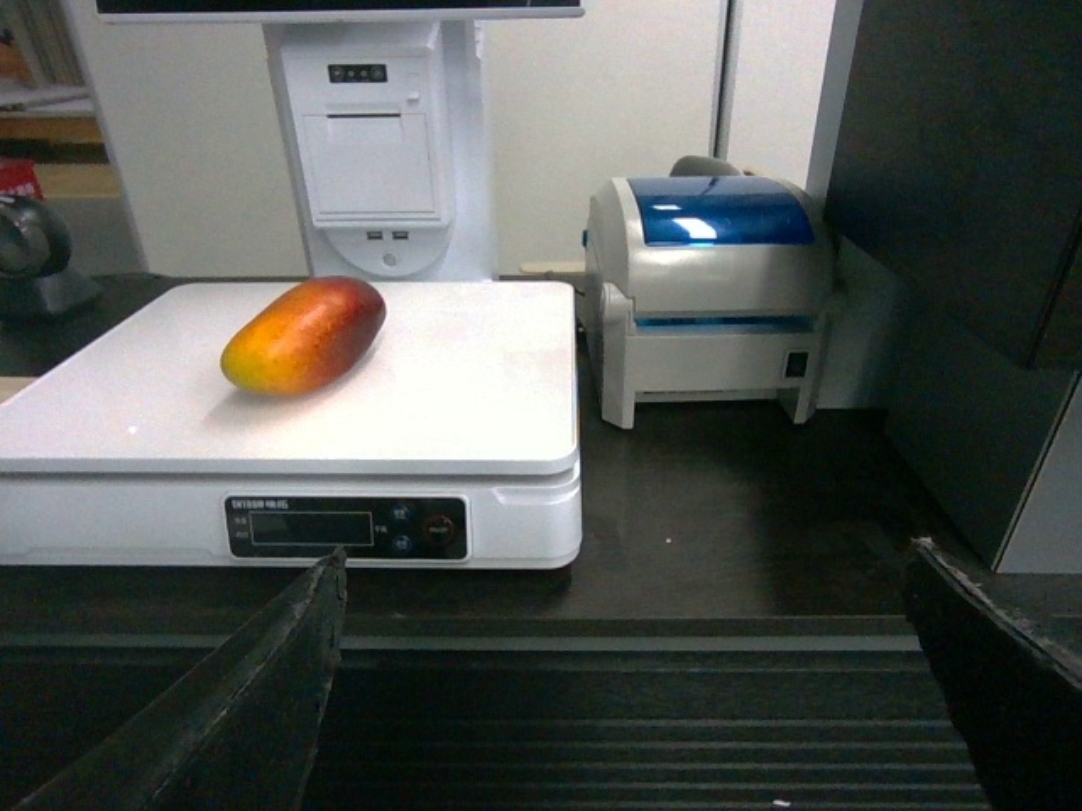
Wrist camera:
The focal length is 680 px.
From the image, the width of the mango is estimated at 6 cm.
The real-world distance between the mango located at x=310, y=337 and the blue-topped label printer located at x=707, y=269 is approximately 28 cm.
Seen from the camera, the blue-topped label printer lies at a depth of 50 cm.
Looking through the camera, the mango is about 40 cm away.
